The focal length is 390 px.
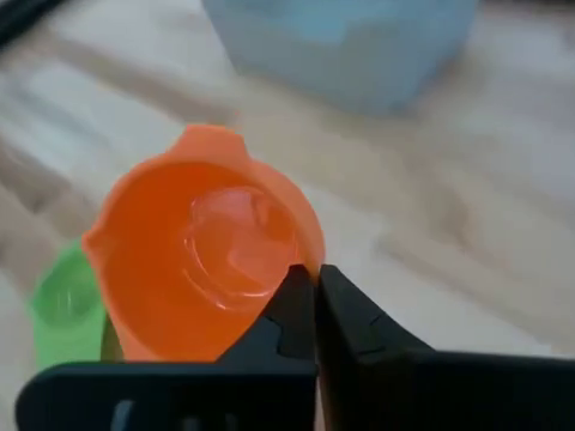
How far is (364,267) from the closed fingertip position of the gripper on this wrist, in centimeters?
11.7

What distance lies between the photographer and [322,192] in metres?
0.25

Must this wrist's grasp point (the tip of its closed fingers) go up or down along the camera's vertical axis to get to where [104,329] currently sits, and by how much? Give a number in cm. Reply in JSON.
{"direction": "down", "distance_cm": 4.4}

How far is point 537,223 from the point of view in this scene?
21.0cm

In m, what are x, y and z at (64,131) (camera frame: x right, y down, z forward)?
(-0.207, -0.078, 0.349)

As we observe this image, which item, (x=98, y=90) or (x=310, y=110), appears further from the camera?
(x=98, y=90)

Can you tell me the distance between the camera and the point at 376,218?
235 millimetres

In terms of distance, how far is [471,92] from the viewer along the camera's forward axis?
0.899 ft

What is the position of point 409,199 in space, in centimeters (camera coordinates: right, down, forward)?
(7.3, -1.0, 23.7)

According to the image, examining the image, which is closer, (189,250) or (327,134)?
(189,250)

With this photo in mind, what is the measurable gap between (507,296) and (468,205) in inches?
2.22

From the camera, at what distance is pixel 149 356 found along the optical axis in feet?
0.39

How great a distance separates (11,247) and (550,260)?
0.35m

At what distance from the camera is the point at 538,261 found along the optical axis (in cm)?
19.9

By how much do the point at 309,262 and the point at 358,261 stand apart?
0.12 meters

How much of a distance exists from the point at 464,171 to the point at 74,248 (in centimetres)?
24.6

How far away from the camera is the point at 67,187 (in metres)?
0.31

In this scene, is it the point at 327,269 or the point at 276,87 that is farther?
the point at 276,87

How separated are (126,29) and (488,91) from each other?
375 millimetres

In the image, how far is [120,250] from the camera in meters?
0.13

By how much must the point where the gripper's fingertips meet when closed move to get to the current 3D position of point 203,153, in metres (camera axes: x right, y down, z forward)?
(-0.032, -0.038, 0.009)

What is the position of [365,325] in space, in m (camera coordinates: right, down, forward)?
(0.014, 0.020, 0.071)

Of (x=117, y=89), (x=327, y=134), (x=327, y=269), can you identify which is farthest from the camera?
(x=117, y=89)

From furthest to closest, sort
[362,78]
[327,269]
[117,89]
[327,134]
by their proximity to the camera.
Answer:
[117,89]
[327,134]
[362,78]
[327,269]

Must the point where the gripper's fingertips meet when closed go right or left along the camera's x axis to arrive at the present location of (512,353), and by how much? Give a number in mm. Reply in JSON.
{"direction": "right", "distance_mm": 100}

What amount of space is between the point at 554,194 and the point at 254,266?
0.594 ft

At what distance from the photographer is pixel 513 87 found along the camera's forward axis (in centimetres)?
26.9
